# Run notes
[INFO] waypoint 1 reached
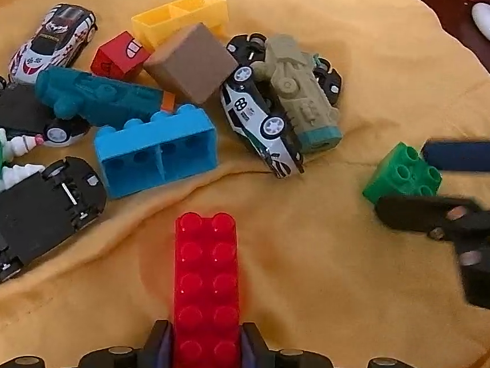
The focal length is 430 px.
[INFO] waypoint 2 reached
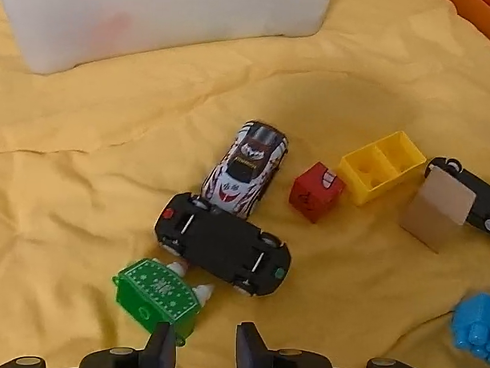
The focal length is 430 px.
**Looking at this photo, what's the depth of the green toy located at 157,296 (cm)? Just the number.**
17.7

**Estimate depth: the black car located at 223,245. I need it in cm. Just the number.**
19.7

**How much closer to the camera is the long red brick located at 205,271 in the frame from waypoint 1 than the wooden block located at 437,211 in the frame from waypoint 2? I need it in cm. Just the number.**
4.4

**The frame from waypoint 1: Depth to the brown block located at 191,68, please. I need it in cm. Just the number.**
18.6

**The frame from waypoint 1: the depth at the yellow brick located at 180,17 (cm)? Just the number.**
20.1

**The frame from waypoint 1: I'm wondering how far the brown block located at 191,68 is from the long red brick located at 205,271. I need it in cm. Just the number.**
9.6

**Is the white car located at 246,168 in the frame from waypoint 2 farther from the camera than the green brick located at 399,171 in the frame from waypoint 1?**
Yes

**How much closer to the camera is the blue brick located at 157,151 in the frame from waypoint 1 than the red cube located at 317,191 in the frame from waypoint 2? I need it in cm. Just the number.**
3.9

